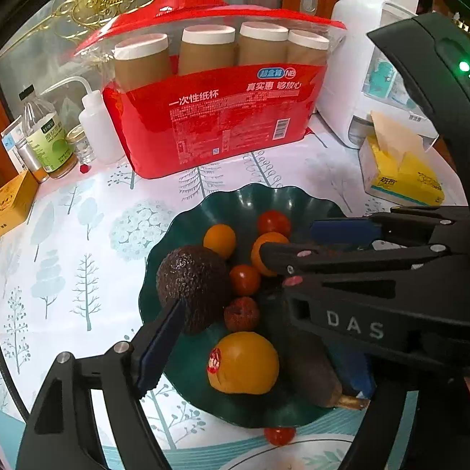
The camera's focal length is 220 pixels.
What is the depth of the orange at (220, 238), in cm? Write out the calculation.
True span ≈ 3.1 cm
Endpoints: (207, 231), (235, 247)
Span in the image = sqrt((235 - 207)^2 + (247 - 231)^2) = 32 px
Distance from the camera = focal length * true span / span in the image = 220 * 3.1 / 32 = 21.3 cm
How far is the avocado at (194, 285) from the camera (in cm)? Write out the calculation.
True span ≈ 6.5 cm
Endpoints: (174, 249), (215, 321)
Span in the image = sqrt((215 - 174)^2 + (321 - 249)^2) = 83 px
Distance from the camera = focal length * true span / span in the image = 220 * 6.5 / 83 = 17.2 cm
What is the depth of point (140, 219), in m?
0.248
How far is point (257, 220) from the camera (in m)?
0.241
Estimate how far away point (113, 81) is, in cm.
14.0
